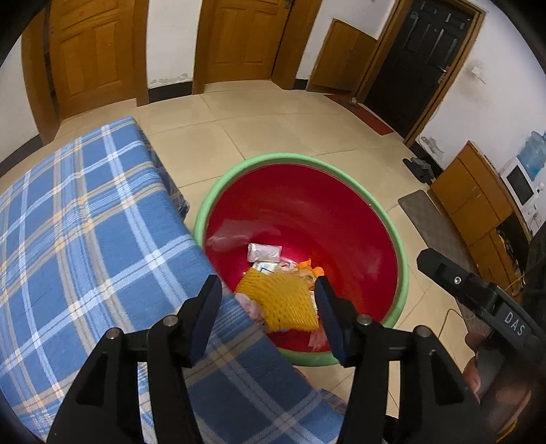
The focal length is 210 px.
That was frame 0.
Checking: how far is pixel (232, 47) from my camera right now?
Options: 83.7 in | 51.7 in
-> 51.7 in
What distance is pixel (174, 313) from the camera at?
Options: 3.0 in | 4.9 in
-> 4.9 in
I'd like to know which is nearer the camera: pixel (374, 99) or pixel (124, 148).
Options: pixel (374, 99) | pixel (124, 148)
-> pixel (124, 148)
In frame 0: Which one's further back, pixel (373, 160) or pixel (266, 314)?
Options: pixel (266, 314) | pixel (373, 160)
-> pixel (373, 160)
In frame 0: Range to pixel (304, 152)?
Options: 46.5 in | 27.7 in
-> 46.5 in
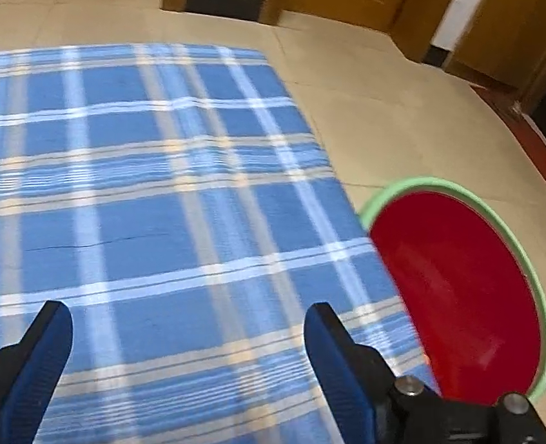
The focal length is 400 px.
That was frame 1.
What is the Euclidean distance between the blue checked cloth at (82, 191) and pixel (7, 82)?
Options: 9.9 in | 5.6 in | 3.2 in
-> 5.6 in
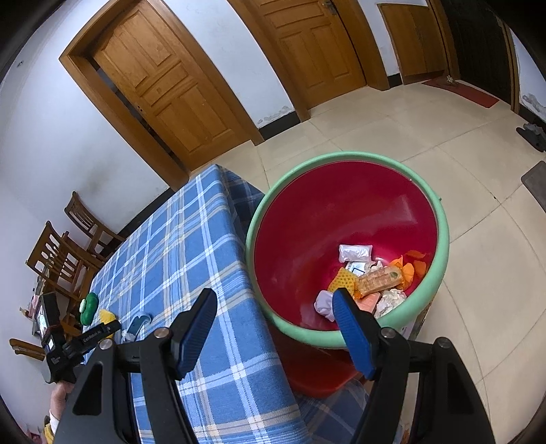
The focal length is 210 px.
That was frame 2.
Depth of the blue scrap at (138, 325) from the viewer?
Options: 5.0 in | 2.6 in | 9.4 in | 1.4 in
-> 9.4 in
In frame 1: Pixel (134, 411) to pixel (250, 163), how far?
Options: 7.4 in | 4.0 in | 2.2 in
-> 7.4 in
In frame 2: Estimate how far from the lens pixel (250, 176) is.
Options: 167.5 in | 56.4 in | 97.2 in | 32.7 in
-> 56.4 in
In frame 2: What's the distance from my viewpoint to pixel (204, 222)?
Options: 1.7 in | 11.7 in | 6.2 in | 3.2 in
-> 11.7 in
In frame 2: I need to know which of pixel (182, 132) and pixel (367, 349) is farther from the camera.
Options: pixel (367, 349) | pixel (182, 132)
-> pixel (182, 132)
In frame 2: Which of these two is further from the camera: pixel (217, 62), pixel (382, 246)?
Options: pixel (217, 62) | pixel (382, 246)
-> pixel (217, 62)
